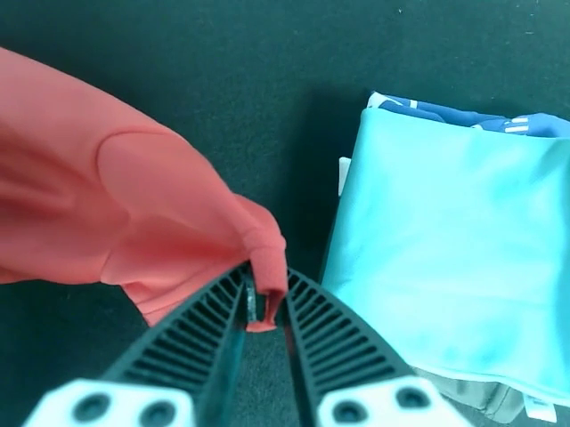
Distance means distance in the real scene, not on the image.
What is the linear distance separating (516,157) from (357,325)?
7.67 inches

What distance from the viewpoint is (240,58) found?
30.7 centimetres

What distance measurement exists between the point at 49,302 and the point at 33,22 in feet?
0.675

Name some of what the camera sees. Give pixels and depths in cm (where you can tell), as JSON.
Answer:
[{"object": "red shirt", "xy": [134, 214]}, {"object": "cyan shirt", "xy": [445, 258], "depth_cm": 22.3}]

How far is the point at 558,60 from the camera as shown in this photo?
32.3 cm

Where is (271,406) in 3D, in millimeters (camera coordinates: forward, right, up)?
(283, -6, -139)

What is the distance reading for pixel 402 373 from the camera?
8.4 cm

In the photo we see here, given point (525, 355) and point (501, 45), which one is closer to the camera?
point (525, 355)

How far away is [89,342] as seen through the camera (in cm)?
28.1

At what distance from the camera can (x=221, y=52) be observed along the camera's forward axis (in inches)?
12.07

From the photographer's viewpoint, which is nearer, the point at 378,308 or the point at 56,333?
the point at 378,308

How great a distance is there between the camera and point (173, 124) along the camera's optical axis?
0.981ft

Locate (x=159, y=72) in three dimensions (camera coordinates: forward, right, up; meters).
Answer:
(0.302, -0.090, 0.101)

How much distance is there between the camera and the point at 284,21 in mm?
312

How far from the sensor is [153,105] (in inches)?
11.79

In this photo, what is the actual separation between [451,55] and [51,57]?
30.3 cm

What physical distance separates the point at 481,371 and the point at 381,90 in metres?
0.204
